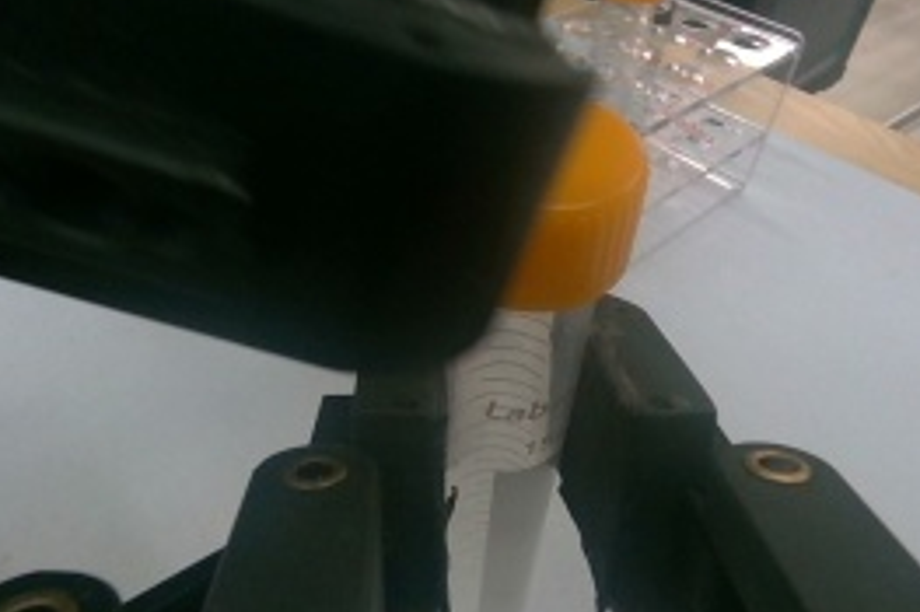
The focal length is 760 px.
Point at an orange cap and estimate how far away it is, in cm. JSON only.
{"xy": [578, 250], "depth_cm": 5.9}
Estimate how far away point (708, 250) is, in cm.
32.2
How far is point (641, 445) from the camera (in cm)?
7.1
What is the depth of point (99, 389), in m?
0.249
